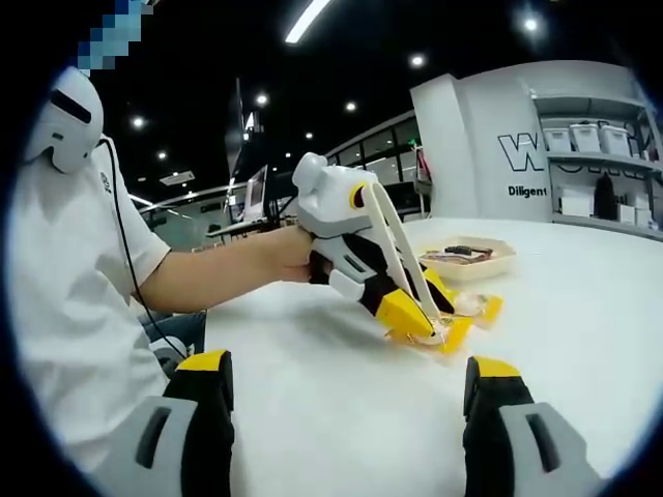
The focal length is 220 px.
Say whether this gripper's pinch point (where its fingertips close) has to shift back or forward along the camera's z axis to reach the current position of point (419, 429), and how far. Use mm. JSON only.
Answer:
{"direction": "back", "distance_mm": 35}

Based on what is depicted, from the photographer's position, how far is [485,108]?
1749mm

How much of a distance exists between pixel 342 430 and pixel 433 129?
2981mm

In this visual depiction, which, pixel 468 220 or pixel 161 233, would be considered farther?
pixel 161 233

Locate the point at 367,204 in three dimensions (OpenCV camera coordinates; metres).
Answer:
(0.020, -0.046, 0.183)

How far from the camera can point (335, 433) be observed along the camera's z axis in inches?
3.95

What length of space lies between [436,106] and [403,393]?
3.024 meters

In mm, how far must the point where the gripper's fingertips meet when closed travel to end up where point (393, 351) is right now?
62

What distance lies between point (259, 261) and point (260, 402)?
166mm

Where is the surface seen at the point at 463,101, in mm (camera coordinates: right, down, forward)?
(1496, -1943, 1891)

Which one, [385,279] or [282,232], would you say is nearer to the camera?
[385,279]

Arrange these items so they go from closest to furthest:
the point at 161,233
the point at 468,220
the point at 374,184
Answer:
1. the point at 374,184
2. the point at 468,220
3. the point at 161,233

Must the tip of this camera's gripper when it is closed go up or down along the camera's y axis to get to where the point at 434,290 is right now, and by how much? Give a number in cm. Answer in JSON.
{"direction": "up", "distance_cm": 2.4}

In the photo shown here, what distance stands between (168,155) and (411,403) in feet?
16.082

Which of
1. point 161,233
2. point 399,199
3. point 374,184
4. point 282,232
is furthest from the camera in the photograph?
point 161,233

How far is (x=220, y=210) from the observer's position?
487.9cm

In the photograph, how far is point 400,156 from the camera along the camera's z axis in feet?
11.561

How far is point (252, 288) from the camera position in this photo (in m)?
0.270

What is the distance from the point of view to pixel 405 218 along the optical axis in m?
2.641

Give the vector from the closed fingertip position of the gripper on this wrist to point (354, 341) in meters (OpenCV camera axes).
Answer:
(0.000, 0.025, 0.072)

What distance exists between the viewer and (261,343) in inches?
8.28

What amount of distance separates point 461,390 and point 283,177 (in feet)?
9.661

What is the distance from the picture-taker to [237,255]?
254 millimetres

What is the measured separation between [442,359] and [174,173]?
5601 millimetres

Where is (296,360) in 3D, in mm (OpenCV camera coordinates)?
(-42, 93, 178)

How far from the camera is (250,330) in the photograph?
238 mm

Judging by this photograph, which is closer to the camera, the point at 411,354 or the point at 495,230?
the point at 411,354
